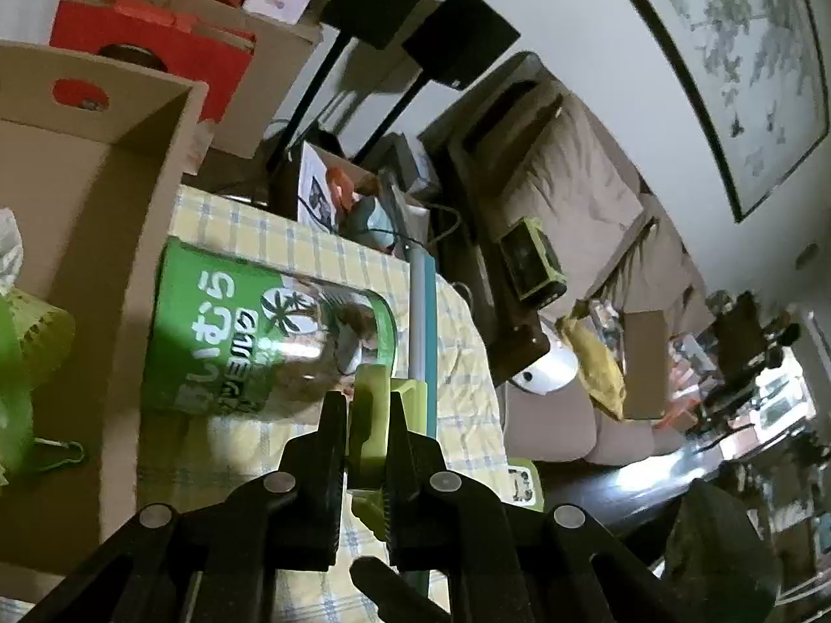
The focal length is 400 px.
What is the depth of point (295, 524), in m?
0.071
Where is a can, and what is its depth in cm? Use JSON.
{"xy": [234, 332], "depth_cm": 18.8}
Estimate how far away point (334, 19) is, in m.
0.598
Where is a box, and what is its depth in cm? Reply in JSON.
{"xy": [58, 156], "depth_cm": 26.5}
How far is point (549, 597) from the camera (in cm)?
5.4
